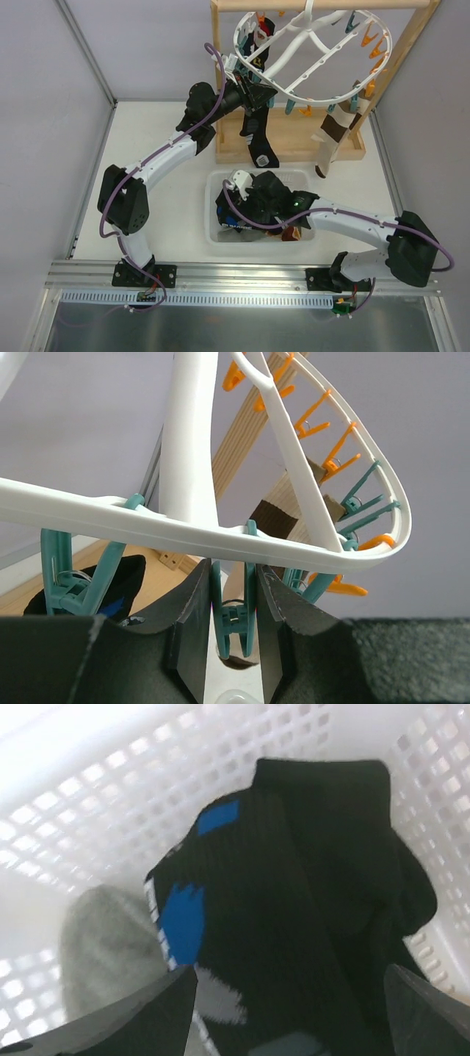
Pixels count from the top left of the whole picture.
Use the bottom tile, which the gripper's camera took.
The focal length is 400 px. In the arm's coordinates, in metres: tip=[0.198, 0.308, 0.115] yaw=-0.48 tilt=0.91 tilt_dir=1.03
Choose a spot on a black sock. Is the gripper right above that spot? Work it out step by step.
Black sock: at (300, 941)
Going straight down, the gripper lands at: (280, 975)
Offset right in the image ≈ 0.010 m
Offset up in the image ≈ 0.016 m
Image right, in the arm's axes = (cos(yaw), sin(yaw)) = (cos(-0.48), sin(-0.48)) = (0.887, -0.462)
Image up, in the arm's axes = (-sin(yaw), cos(yaw)) = (0.462, 0.887)
Move = offset right · image right + offset up · image up = 0.010 · (0.887, -0.462) + 0.016 · (0.462, 0.887) = (0.016, 0.010) m
Target = tip + move = (0.198, 0.308) + (0.016, 0.010) = (0.214, 0.318) m
Distance to move = √(0.016² + 0.010²) = 0.019 m
Lined up (within 0.02 m)? 0.019 < 0.02, so yes
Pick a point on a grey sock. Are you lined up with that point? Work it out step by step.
Grey sock: at (109, 941)
Going straight down, the gripper lands at: (280, 975)
Offset right in the image ≈ -0.090 m
Offset up in the image ≈ 0.016 m
Image right, in the arm's axes = (cos(yaw), sin(yaw)) = (cos(-0.48), sin(-0.48)) = (0.887, -0.462)
Image up, in the arm's axes = (-sin(yaw), cos(yaw)) = (0.462, 0.887)
Move = offset right · image right + offset up · image up = -0.090 · (0.887, -0.462) + 0.016 · (0.462, 0.887) = (-0.072, 0.056) m
Target = tip + move = (0.198, 0.308) + (-0.072, 0.056) = (0.126, 0.364) m
Distance to move = √((-0.072)² + 0.056²) = 0.091 m
Lined up (within 0.02 m)? 0.091 ≥ 0.02, so no
